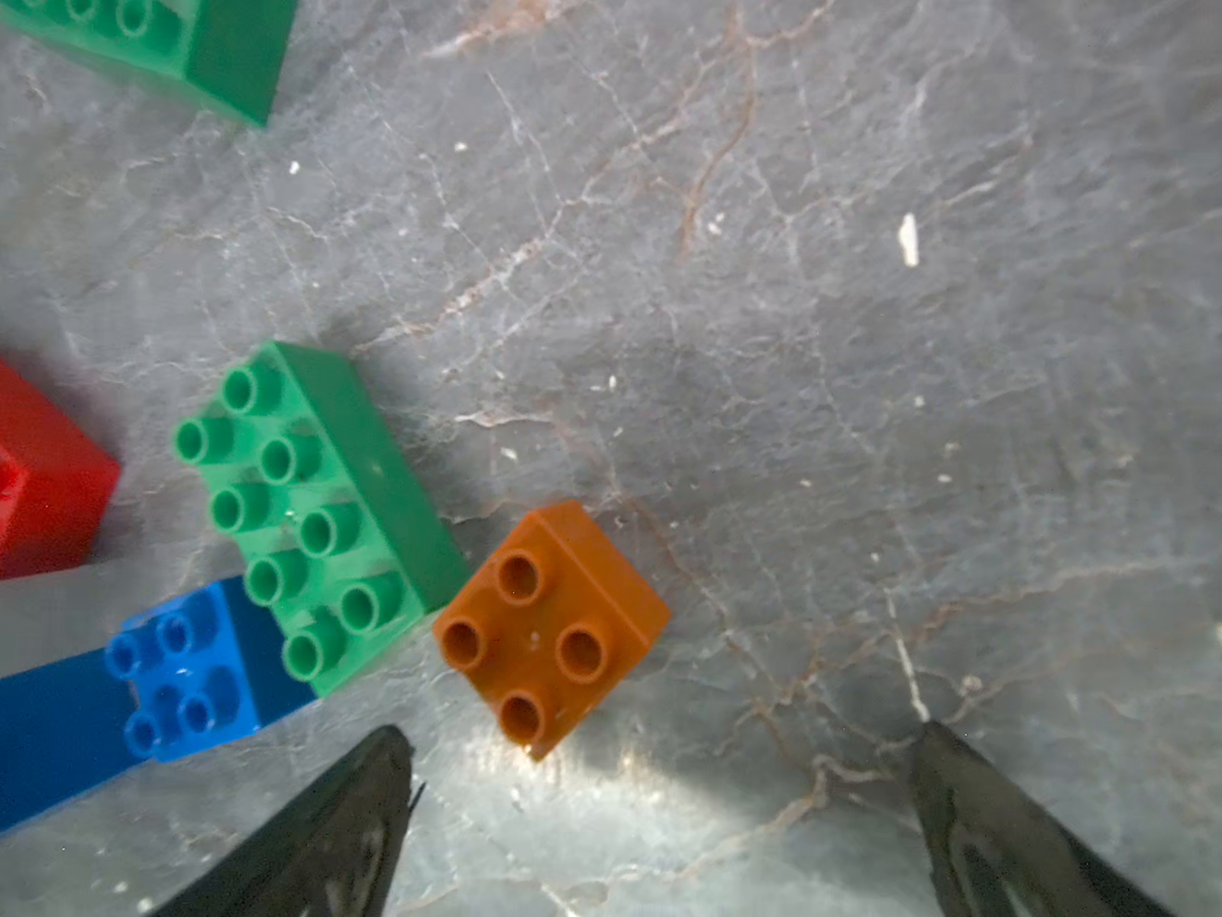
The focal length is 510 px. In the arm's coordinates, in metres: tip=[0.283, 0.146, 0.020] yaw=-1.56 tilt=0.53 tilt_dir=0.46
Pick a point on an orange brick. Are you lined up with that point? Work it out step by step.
Orange brick: at (552, 622)
Going straight down, the gripper lands at: (681, 716)
Error right in the image ≈ -0.019 m
Error up in the image ≈ 0.022 m
Image right, in the arm's axes = (cos(yaw), sin(yaw)) = (cos(-1.56), sin(-1.56)) = (0.011, -1.000)
Image up, in the arm's axes = (-sin(yaw), cos(yaw)) = (1.000, 0.011)
Move = error right × image right + error up × image up = -0.019 × (0.011, -1.000) + 0.022 × (1.000, 0.011) = (0.022, 0.019) m
Target = tip + move = (0.283, 0.146) + (0.022, 0.019) = (0.305, 0.165) m
Distance to move = √(0.022² + 0.019²) = 0.029 m
Lined up (within 0.02 m)? 0.029 ≥ 0.02, so no
